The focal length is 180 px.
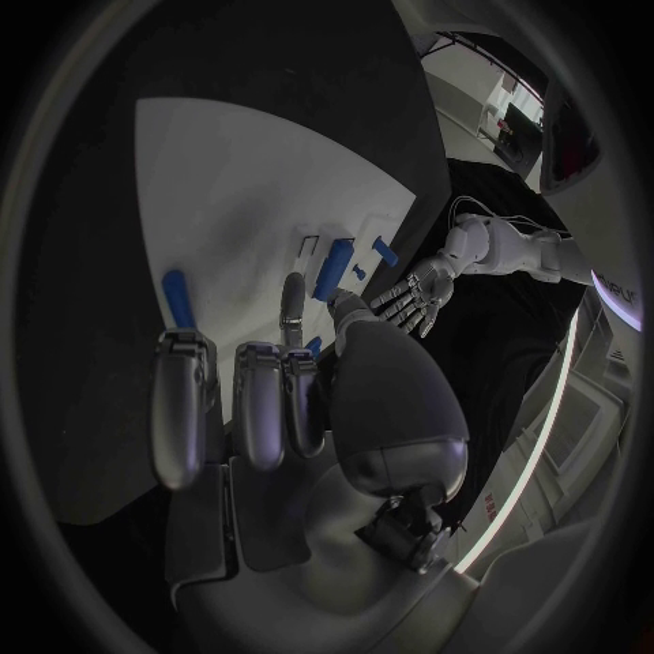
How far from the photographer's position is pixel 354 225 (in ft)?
0.695

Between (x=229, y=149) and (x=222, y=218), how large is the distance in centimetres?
3.5

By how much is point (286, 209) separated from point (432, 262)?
361 millimetres

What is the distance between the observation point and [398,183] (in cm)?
22.3

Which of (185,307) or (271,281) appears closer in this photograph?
(185,307)

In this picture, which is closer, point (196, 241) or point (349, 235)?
point (196, 241)

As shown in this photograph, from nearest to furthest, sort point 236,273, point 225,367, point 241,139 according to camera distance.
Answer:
point 241,139
point 236,273
point 225,367

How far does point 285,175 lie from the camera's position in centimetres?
10.8

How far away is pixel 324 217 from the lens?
0.165 meters

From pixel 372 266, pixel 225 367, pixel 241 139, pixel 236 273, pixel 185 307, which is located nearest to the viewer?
pixel 241 139

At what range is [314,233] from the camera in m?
0.167

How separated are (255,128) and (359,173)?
11.6 centimetres

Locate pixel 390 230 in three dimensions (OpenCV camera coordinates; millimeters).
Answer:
(124, -140, 307)

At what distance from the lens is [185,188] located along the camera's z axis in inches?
2.72

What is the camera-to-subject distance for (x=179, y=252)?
87 millimetres

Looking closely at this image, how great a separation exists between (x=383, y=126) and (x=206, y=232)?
17.8cm

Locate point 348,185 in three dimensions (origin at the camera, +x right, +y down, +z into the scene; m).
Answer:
(0.025, -0.111, 0.160)

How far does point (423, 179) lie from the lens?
0.271 m

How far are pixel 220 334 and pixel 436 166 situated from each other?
44.1 cm

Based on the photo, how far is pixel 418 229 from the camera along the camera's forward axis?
1.498 feet

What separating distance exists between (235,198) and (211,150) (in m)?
0.029

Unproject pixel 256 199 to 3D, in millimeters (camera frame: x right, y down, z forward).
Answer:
(-43, -67, 106)

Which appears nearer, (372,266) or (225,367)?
(225,367)
